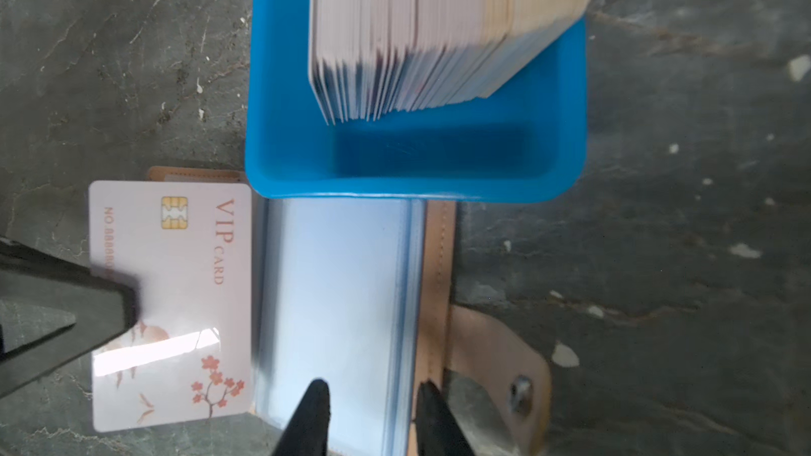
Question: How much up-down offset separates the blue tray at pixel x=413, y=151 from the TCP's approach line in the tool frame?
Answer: up: 4.6cm

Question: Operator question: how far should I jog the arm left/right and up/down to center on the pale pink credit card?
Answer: left: 7.7cm and up: 0.0cm

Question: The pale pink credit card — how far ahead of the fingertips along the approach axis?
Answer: 3.4cm

